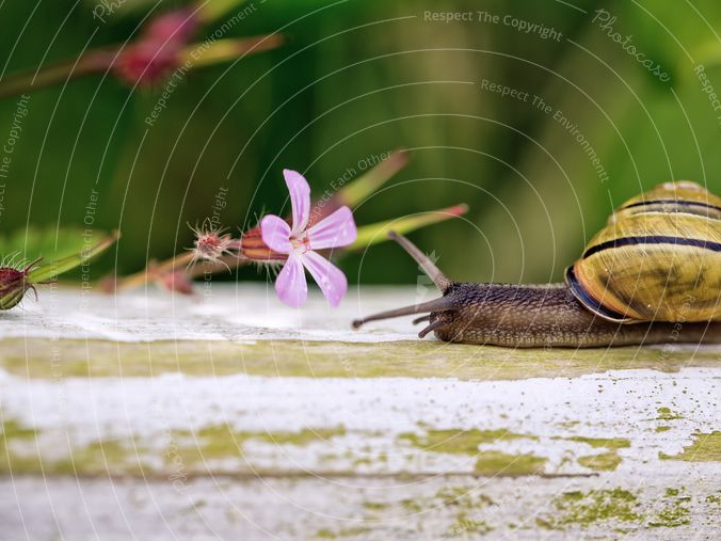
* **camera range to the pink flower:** 12.9 cm
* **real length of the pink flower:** 1.4 cm
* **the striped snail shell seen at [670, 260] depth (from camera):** 13.1 cm
